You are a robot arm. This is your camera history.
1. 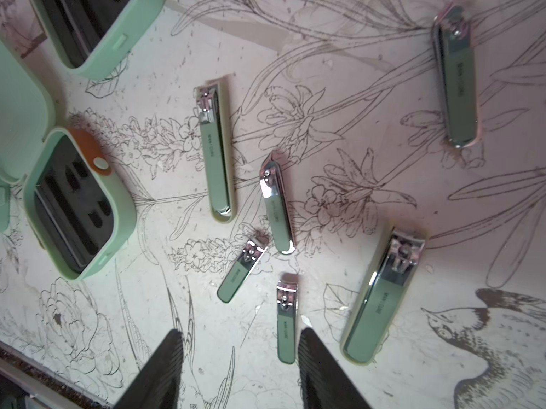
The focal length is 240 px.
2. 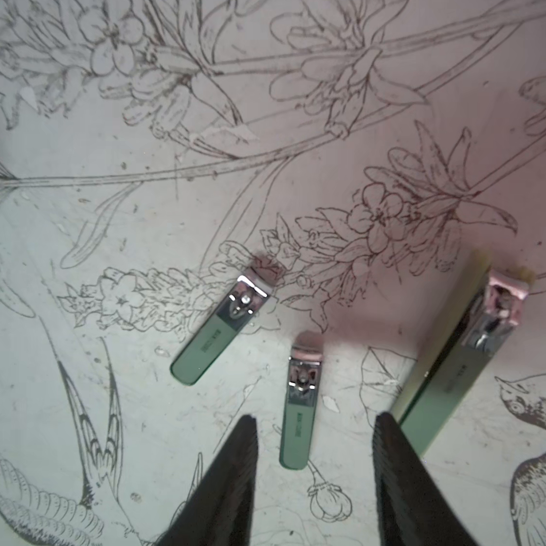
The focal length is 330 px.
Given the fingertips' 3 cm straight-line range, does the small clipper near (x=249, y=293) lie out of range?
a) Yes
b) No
a) Yes
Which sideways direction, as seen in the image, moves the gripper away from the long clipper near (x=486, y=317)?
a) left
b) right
a) left
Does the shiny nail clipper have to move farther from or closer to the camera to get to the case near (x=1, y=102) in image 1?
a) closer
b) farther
b) farther
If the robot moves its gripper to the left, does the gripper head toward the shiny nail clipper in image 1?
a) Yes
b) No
b) No
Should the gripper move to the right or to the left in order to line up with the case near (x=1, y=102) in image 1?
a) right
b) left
b) left
